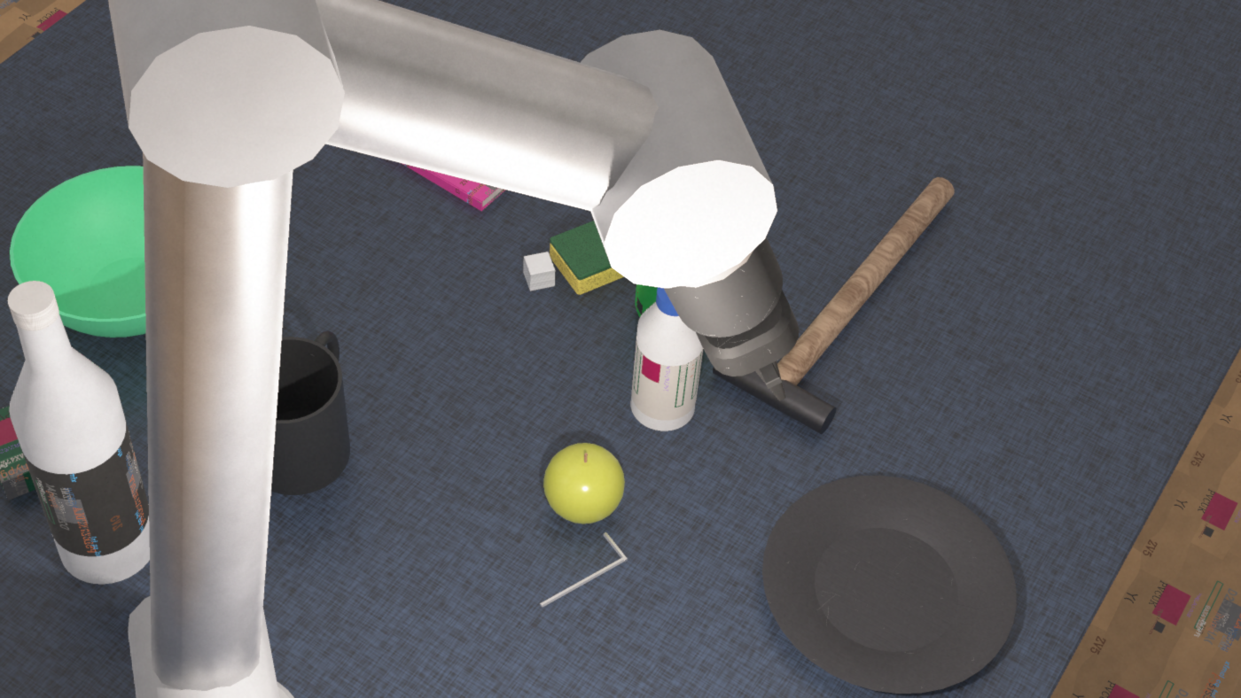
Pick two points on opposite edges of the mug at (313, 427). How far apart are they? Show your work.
Real size ≈ 13.0 cm
Endpoints: (309, 492), (319, 334)
Size in pixels = √((319 - 309)² + (492 - 334)²) = 158 px
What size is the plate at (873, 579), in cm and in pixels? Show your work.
Real size ≈ 20.3 cm
Endpoints: (765, 548), (1013, 619)
Size in pixels = √((1013 - 765)² + (619 - 548)²) = 258 px
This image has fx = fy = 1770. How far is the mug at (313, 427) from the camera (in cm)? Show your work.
Depth = focal length × real size / size in pixels = 1770 × 13.0 / 158 = 145.6 cm
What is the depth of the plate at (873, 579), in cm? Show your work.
Depth = focal length × real size / size in pixels = 1770 × 20.3 / 258 = 139.3 cm
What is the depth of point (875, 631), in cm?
140.0
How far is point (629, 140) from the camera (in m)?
0.884
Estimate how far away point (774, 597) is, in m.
1.400
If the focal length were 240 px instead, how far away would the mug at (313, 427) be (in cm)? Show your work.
Depth = focal length × real size / size in pixels = 240 × 13.0 / 158 = 19.7 cm
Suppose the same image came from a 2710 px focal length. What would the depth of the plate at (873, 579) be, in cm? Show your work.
Depth = focal length × real size / size in pixels = 2710 × 20.3 / 258 = 213.2 cm
